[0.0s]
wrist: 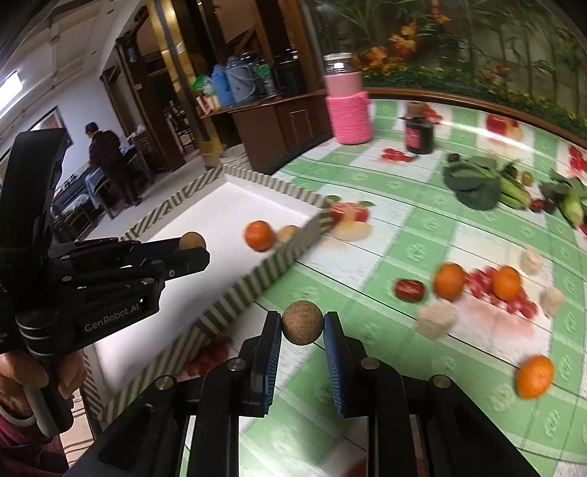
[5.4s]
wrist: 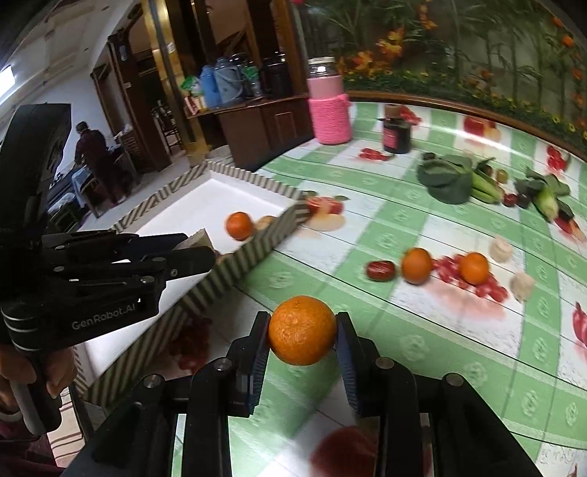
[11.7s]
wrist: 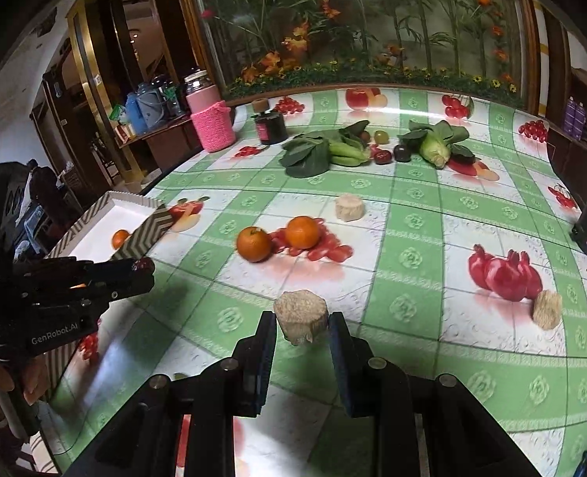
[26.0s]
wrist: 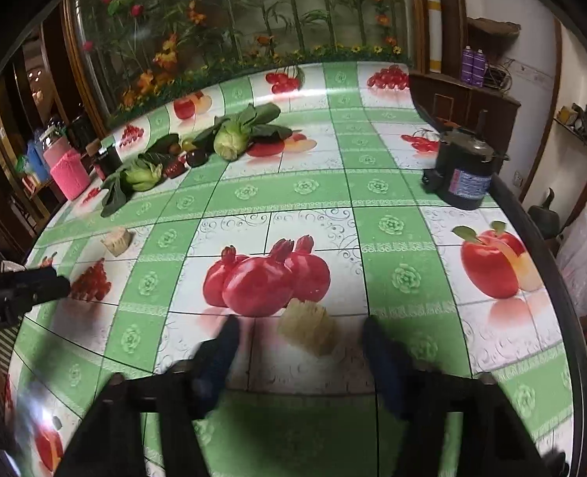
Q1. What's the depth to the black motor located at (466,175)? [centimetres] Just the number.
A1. 15.7

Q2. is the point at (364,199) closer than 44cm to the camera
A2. Yep

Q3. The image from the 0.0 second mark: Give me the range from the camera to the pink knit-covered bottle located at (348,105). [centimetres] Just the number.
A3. 38.7

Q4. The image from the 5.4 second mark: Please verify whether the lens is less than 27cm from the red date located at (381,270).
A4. Yep

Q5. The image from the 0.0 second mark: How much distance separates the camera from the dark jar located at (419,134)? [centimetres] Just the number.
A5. 34.5

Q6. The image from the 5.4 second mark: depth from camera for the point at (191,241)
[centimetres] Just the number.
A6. 17.1

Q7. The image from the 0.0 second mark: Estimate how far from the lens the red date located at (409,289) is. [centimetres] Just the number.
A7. 17.6

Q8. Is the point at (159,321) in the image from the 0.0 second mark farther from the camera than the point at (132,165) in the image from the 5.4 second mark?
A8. Nope

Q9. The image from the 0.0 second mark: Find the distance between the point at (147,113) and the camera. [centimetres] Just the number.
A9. 271.2

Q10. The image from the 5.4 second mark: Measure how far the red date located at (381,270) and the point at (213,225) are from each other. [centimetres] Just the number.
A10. 22.1

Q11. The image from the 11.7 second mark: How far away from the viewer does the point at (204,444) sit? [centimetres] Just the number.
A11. 3.8

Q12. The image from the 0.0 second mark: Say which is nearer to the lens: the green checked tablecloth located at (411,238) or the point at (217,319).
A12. point at (217,319)

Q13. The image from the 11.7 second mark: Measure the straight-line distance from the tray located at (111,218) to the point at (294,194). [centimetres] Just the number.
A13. 35.2

